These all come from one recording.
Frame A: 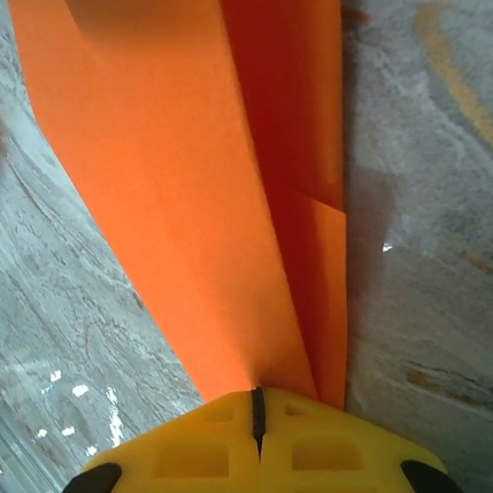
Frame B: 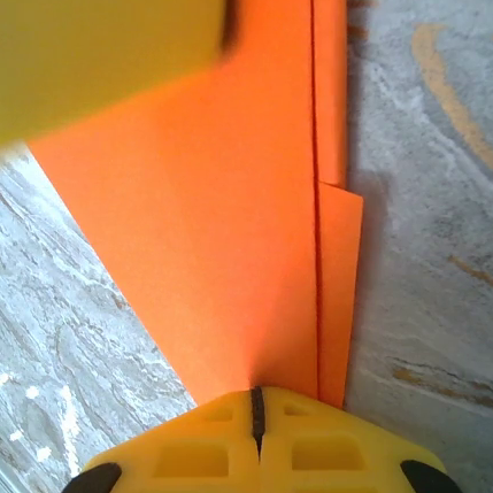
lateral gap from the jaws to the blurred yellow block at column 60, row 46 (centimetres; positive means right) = -2.2
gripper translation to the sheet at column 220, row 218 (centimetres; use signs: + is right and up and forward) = -0.7, +4.1, +0.5
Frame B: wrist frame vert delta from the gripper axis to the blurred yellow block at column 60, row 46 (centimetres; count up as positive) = +7.1
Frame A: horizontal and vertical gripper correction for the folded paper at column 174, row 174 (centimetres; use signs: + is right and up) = -1.5, +4.9
